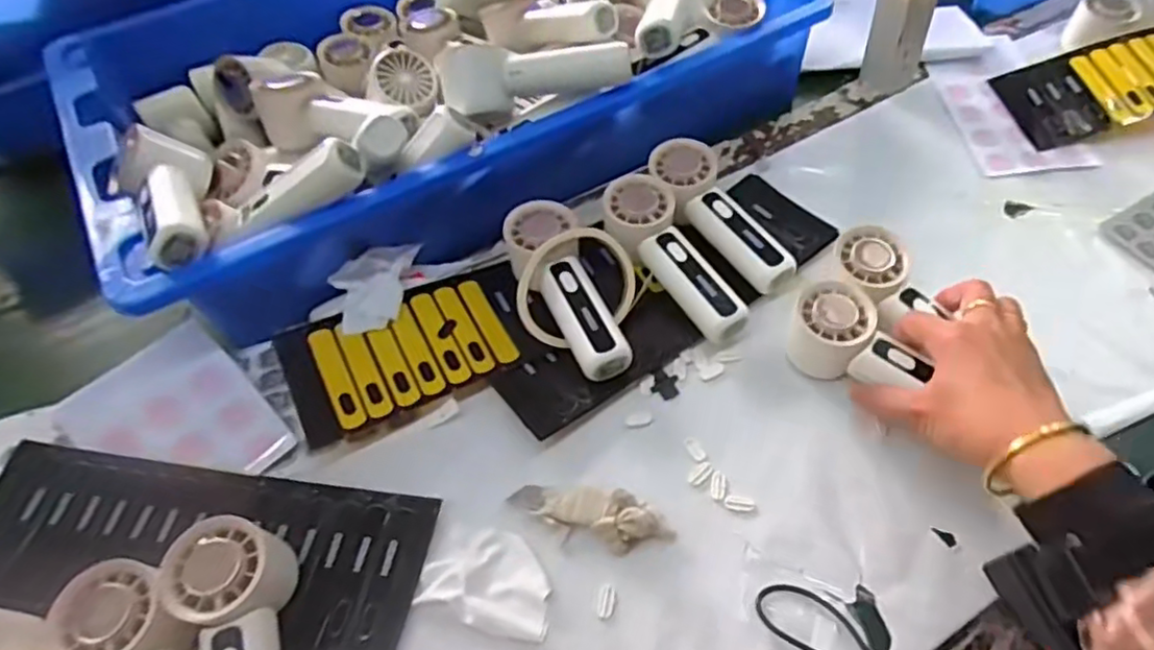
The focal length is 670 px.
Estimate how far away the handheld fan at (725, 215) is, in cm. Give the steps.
Edges: (664, 141), (775, 290)
Real size: about 15.5 cm
Apparent size = sqrt((775 - 664)^2 + (290 - 141)^2) = 186 px
Distance = focal length * real size / apparent size = 670 * 15.5 / 186 = 55.8 cm
